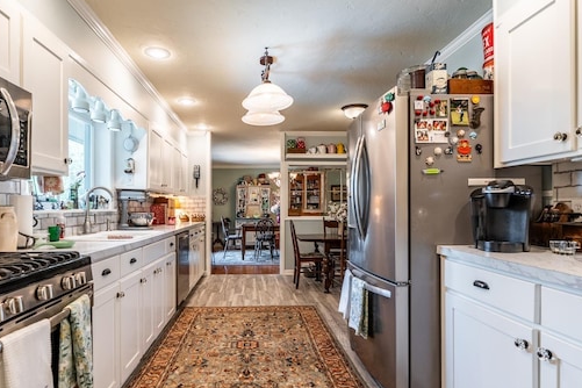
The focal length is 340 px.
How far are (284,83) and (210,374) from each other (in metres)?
2.79

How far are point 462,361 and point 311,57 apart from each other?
8.16 feet

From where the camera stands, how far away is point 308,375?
7.24 feet

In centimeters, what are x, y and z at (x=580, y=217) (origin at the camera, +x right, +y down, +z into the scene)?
(135, 12, 172)

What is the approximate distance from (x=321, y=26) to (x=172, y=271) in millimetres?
2436

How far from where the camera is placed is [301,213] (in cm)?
603

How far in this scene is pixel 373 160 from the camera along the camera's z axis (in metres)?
2.11

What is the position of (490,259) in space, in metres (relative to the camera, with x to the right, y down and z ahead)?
(0.82, 0.28, 1.47)

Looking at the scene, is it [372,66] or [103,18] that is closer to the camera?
[103,18]

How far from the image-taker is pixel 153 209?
13.7 feet

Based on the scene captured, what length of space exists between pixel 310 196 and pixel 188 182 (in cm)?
212

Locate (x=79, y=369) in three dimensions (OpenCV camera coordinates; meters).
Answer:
(-0.80, 0.66, 1.17)

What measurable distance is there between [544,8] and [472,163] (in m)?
0.72

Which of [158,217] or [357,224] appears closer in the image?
[357,224]

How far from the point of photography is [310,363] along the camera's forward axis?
2.40 m

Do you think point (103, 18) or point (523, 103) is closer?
point (523, 103)

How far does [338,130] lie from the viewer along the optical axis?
6013mm

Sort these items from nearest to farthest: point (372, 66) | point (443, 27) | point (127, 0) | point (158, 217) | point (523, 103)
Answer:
1. point (523, 103)
2. point (127, 0)
3. point (443, 27)
4. point (372, 66)
5. point (158, 217)

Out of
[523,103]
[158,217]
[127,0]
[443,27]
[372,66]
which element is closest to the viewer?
[523,103]

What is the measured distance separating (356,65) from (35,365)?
317 cm

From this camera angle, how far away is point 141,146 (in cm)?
344

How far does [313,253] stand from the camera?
5.04 m

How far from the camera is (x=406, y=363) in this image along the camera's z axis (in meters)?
1.81
